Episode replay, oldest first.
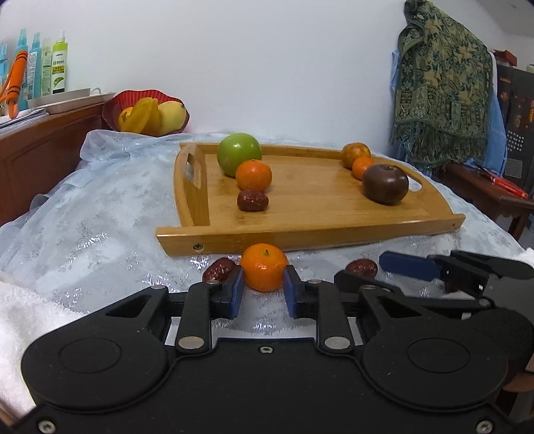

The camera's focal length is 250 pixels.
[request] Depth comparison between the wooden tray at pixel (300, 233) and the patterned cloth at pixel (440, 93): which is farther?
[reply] the patterned cloth
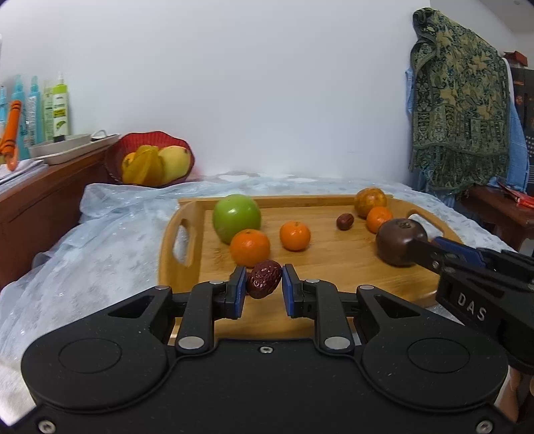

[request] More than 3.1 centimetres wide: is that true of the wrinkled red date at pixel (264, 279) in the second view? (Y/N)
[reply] N
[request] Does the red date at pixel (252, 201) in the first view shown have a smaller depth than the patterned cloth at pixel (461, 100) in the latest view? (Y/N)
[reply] Y
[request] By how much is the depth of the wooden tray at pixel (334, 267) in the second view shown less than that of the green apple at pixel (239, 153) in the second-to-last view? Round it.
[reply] 4 centimetres
